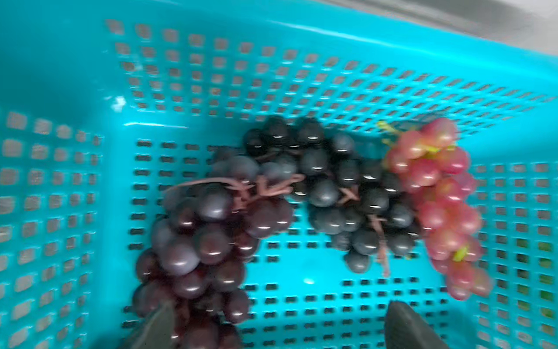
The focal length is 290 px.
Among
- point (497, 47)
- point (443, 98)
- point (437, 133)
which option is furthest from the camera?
point (437, 133)

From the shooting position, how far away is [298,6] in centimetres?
11.3

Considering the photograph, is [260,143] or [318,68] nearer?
[318,68]

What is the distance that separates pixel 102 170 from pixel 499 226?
29.6 cm

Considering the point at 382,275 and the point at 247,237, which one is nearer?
the point at 247,237

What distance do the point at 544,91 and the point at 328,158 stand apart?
128mm

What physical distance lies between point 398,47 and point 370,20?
0.017 metres

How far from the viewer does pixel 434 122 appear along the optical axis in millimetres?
198

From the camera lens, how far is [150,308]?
0.536 feet

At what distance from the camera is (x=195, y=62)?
5.42 inches

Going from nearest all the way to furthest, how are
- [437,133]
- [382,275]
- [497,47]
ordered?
[497,47] < [437,133] < [382,275]

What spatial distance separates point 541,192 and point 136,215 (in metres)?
0.285

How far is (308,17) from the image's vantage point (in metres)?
0.114

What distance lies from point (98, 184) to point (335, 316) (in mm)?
184

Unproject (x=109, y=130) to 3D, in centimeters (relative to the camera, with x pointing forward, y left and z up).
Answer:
(18.1, 10.5, 2.6)

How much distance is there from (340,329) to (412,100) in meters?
0.164

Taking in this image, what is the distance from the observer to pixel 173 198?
0.179 metres

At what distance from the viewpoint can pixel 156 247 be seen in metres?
0.165

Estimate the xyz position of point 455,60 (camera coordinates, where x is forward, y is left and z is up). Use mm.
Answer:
(135, -84, 51)

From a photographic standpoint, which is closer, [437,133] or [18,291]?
[18,291]

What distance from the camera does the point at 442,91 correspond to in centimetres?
16.5

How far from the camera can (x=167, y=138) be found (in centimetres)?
19.5

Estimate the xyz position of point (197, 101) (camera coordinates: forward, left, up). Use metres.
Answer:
(0.173, 0.048, 0.041)
